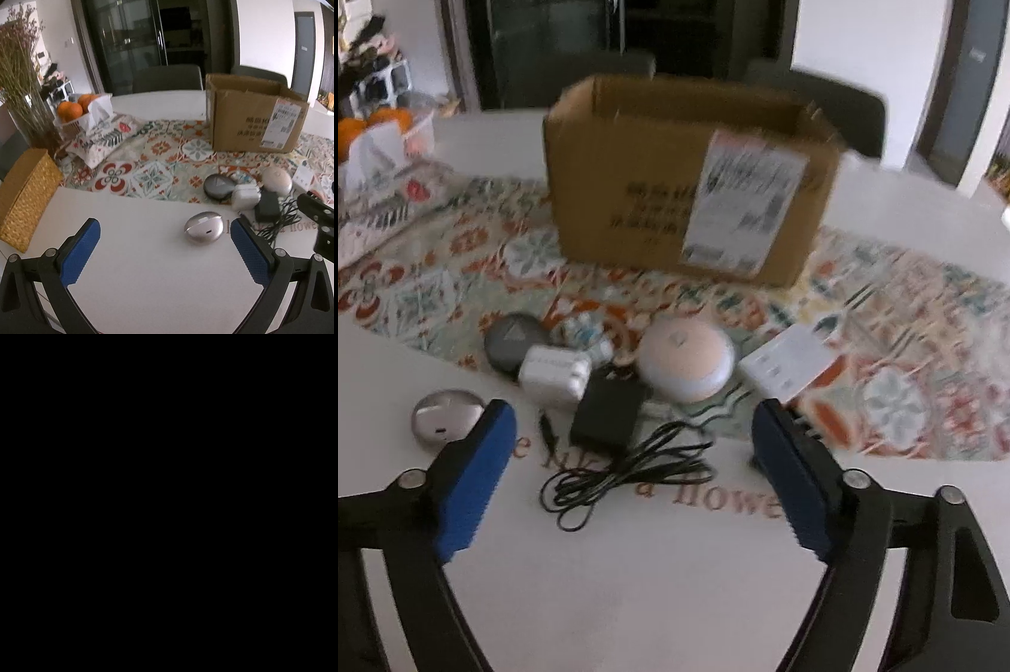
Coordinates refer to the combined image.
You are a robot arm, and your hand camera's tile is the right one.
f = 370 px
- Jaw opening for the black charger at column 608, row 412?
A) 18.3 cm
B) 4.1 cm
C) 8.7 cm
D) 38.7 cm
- B
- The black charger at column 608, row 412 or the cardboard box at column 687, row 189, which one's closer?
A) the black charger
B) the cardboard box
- A
